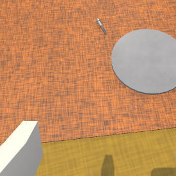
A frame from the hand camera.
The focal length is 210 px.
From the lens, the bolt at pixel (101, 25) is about 308 mm away.
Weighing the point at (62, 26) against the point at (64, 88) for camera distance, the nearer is the point at (64, 88).
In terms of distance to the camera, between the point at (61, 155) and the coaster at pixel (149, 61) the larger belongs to the coaster at pixel (149, 61).
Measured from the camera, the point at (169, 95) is 257 mm away.
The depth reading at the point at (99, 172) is 229 mm.
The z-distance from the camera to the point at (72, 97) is 267 mm.
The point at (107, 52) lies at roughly 292 mm from the camera.
